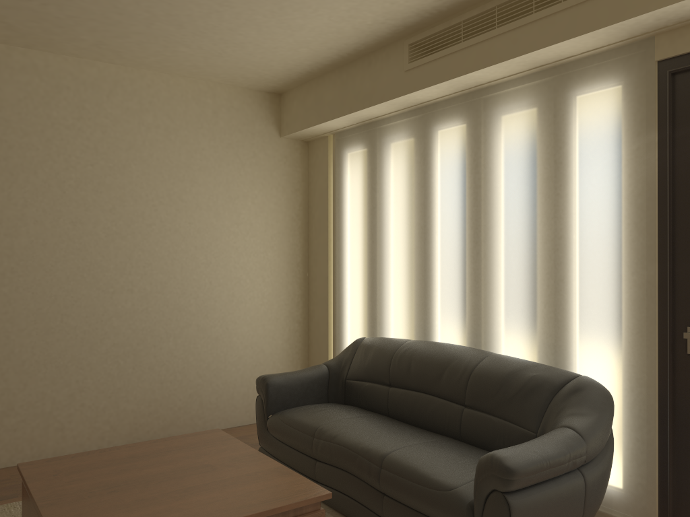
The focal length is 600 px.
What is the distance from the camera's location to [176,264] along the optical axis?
4.96m

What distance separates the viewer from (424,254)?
4.35 meters

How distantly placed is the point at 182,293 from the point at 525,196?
2.88m

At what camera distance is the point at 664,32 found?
2.95 meters

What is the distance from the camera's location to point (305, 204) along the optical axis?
18.6ft

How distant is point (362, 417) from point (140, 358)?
2.02 m

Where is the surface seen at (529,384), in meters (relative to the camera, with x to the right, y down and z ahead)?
(0.98, 0.67, 3.17)

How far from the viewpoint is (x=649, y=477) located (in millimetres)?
3009

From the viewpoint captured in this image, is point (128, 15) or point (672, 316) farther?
point (128, 15)

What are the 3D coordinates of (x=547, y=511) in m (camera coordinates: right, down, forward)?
(0.87, 1.09, 2.57)

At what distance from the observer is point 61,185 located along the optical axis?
14.6 ft

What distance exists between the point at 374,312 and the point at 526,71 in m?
2.17

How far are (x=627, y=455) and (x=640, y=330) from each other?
2.17 ft

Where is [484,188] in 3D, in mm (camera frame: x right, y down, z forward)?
(906, -458, 3890)

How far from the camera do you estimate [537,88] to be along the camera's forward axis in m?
3.55

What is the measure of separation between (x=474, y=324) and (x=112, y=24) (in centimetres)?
308

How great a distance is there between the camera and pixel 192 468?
2.83 m

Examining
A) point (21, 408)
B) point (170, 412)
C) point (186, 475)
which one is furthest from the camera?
point (170, 412)

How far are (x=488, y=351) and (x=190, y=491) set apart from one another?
189 centimetres

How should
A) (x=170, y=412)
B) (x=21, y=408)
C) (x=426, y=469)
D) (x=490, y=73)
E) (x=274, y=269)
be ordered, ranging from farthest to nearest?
(x=274, y=269)
(x=170, y=412)
(x=21, y=408)
(x=490, y=73)
(x=426, y=469)

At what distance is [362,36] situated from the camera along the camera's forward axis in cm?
408

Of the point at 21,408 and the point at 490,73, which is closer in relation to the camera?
the point at 490,73
